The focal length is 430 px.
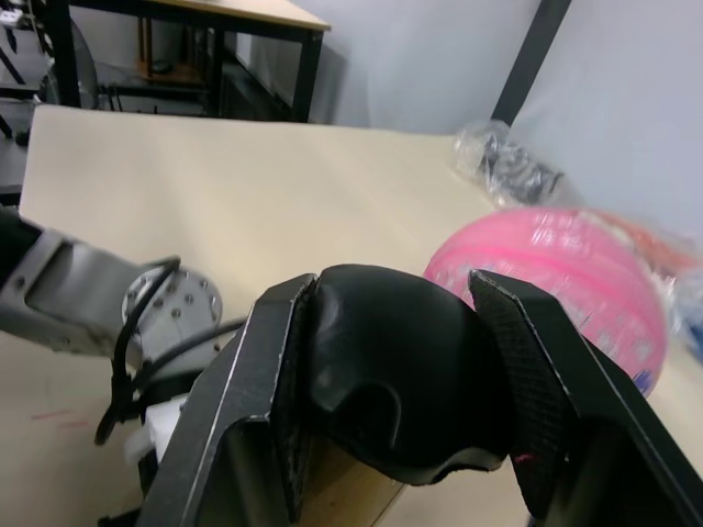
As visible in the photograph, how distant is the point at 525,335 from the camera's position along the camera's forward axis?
68 mm

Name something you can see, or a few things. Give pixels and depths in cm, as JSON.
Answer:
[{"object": "black top handle", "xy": [401, 378], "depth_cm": 6.7}]

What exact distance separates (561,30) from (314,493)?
108.1 cm

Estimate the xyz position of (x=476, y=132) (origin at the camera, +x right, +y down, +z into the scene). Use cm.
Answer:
(21.6, -22.3, 75.4)

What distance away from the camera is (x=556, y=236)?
0.274m

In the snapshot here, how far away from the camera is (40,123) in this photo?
574 millimetres

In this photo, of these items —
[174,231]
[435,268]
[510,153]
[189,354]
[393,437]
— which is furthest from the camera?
[510,153]

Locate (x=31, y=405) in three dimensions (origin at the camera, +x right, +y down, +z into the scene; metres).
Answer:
(-0.203, 0.092, 0.271)

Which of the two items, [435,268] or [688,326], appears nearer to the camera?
[435,268]

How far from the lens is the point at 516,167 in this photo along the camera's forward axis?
700mm

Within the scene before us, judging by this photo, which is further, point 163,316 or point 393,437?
point 163,316

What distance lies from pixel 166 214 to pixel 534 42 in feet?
2.928

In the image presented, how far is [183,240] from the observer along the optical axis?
446 mm

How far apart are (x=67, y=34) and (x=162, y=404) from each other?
1.369 meters

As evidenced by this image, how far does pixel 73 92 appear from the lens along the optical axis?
1267 millimetres

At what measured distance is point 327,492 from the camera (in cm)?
7.4

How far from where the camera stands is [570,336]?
6.6 cm

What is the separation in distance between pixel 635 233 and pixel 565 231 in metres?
0.406
